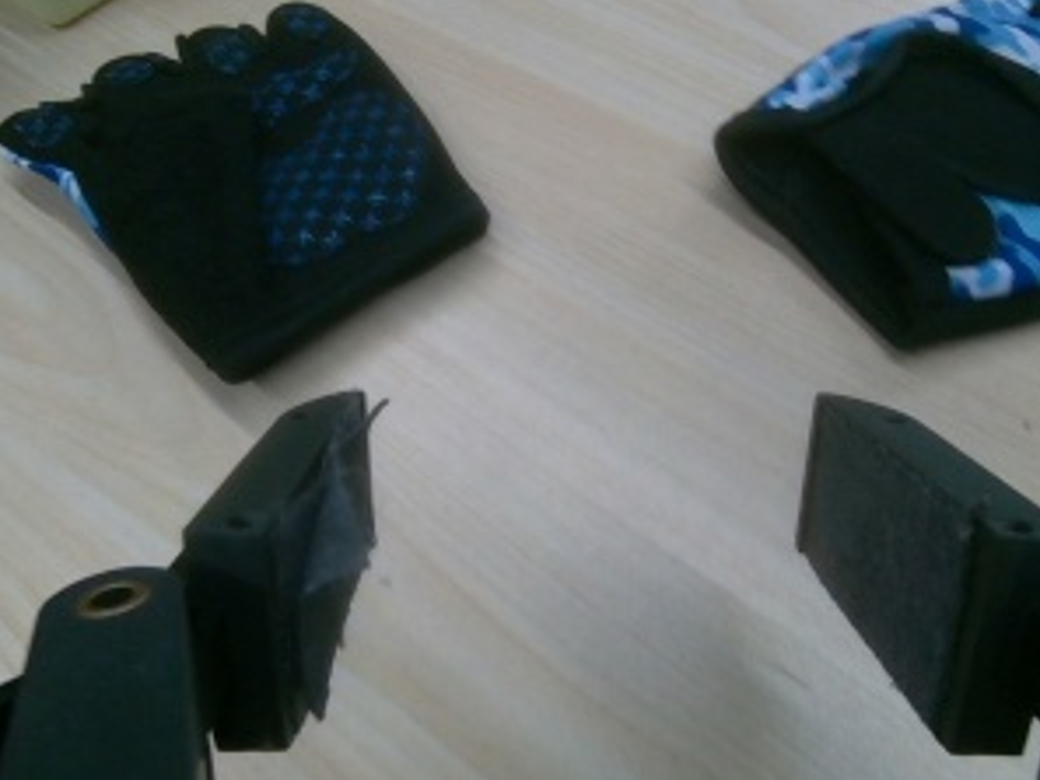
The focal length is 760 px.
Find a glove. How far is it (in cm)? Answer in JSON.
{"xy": [246, 159], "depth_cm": 17.9}
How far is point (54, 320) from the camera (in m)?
0.176
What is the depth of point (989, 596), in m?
0.067
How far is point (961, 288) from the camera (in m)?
0.144
